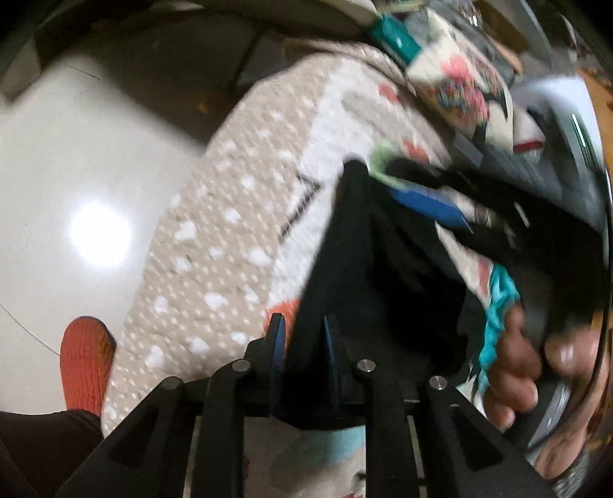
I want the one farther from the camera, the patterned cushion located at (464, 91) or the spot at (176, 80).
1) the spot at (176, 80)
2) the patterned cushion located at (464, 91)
1) the spot at (176, 80)
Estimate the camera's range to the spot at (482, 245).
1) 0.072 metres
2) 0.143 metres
2) 0.143 metres
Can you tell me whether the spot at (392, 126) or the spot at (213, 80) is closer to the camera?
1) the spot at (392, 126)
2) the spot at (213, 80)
1) the spot at (392, 126)
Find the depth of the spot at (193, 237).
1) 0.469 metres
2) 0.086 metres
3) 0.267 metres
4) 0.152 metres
4) 0.152 metres
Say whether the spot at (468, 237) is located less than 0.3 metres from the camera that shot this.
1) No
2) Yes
2) Yes
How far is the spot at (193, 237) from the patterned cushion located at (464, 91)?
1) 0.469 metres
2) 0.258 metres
1) 0.469 metres
